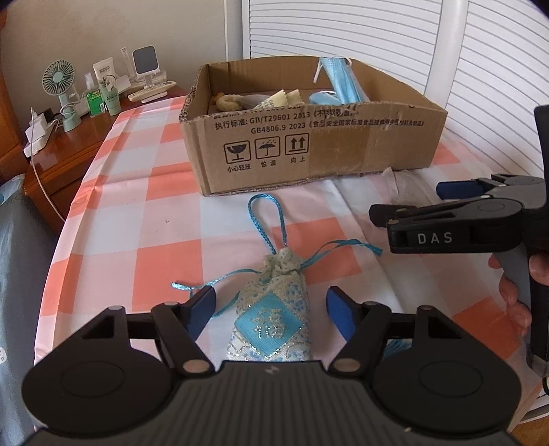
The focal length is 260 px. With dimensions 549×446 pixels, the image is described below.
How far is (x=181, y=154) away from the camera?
276mm

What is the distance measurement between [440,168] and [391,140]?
110 millimetres

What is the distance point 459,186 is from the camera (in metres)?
0.202

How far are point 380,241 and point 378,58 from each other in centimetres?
51.1

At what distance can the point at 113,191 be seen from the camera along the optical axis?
0.232 metres

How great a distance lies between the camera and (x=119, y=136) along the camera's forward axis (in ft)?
1.023

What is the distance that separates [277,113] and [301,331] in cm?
14.8

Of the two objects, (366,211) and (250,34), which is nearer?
(366,211)

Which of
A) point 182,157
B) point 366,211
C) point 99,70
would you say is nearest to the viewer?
point 366,211

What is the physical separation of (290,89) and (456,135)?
1.087ft

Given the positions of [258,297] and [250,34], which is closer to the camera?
[258,297]

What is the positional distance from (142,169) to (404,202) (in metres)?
0.279

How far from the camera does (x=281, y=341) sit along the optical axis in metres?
0.125

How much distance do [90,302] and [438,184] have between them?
0.340 metres

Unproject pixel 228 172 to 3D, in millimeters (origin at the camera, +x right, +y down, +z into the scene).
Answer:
(-36, -48, 208)

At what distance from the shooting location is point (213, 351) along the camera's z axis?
0.140 meters

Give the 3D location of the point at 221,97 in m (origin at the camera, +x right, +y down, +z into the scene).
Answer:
(-0.070, -0.188, 0.321)

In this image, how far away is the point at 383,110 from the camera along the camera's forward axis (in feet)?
0.609

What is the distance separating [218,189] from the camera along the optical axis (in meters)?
0.220

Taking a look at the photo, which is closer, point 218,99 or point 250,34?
point 218,99

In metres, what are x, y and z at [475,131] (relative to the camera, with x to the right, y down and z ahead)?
(0.379, -0.185, 0.334)

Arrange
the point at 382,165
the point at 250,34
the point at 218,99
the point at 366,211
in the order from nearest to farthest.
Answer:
the point at 366,211, the point at 382,165, the point at 218,99, the point at 250,34

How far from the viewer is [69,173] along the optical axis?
16.29 inches
